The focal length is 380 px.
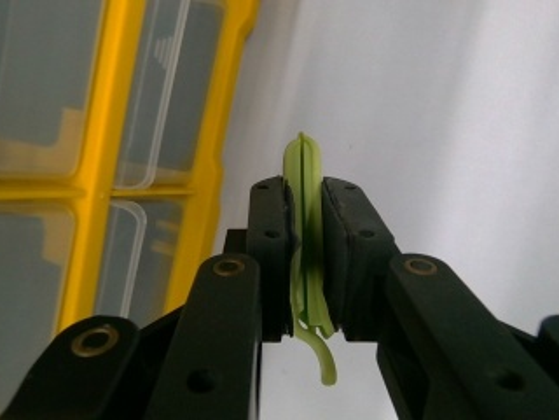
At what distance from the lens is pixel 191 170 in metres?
0.227

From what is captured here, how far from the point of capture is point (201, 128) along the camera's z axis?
0.746ft

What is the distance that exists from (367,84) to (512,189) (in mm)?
104

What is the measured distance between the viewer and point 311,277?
91 mm

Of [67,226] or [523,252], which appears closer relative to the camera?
[67,226]

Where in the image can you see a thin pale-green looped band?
[306, 237]

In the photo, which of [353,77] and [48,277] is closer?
[48,277]

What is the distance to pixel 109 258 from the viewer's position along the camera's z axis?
157mm

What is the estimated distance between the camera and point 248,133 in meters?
0.248

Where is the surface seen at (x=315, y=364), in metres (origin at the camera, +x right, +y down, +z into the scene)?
(0.023, 0.101, 0.248)

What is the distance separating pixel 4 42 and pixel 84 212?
60 mm

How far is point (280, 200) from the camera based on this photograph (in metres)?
0.094

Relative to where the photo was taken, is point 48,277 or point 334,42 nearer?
point 48,277

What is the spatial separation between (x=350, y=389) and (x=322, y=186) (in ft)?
0.637

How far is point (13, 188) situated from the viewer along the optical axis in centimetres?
11.7

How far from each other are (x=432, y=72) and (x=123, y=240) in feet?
0.631

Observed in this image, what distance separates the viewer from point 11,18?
0.355ft

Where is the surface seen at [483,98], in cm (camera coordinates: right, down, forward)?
(11.7, -6.4, 21.7)
